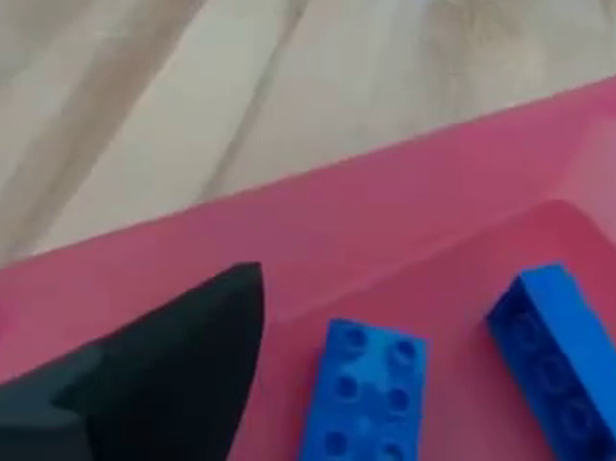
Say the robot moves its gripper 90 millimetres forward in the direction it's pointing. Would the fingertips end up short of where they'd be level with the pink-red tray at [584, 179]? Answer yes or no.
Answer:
yes
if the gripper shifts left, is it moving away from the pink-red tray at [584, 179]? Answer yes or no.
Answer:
yes
